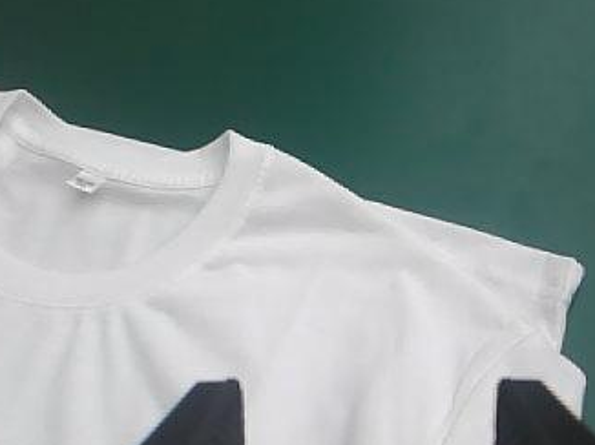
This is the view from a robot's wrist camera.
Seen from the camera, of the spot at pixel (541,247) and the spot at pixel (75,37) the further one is the spot at pixel (75,37).
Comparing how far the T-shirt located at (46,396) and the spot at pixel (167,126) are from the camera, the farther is the spot at pixel (167,126).
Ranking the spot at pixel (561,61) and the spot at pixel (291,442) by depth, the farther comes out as the spot at pixel (561,61).
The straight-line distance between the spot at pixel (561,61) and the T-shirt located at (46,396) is 0.361 m.
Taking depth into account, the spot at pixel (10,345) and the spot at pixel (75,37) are 0.235 m apart.
